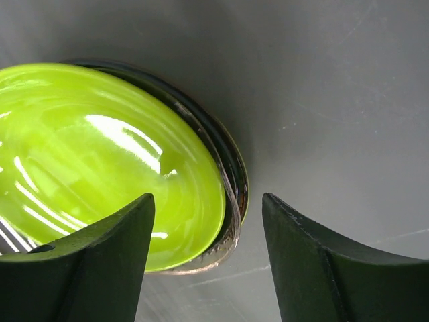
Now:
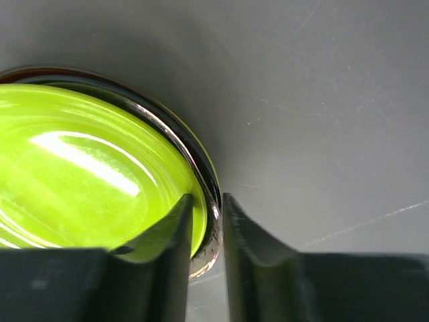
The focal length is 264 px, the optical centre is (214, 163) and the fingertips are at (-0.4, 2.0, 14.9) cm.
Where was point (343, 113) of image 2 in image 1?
[384, 123]
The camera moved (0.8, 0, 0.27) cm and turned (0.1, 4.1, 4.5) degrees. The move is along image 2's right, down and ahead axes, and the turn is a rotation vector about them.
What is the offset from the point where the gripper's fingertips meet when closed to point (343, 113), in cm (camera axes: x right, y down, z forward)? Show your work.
Same point in image 1: (384, 123)
Lens distortion: small, but the parallax is too slight for a reliable depth
Depth by eye ≈ 14.4 cm
Right of the camera = (x - centre x) × depth / focal length = (343 - 214) × 14.4 / 264 = 7.0 cm
Down from the camera = (y - centre y) × depth / focal length = (113 - 163) × 14.4 / 264 = -2.7 cm
From the fingertips = (right, down, depth) - fingertips = (7.0, -2.7, 14.4) - (-0.4, 2.0, 14.9) = (7.4, -4.7, -0.5) cm
If I closed now, would that point be between the fingertips? no
